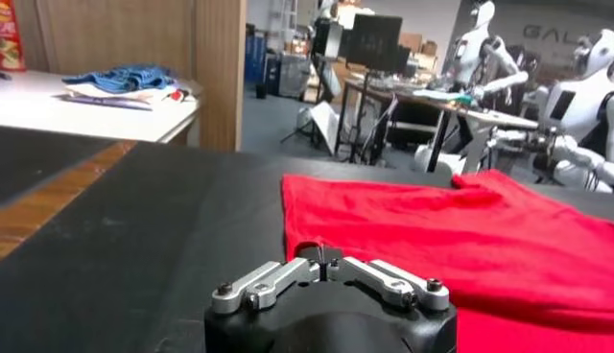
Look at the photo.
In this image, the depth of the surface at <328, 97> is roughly 3.890 m.
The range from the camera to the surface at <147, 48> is 1.194 m.
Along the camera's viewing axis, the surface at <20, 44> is 0.964 m out.
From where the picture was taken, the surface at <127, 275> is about 0.253 m away.
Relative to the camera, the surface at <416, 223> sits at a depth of 0.390 m.
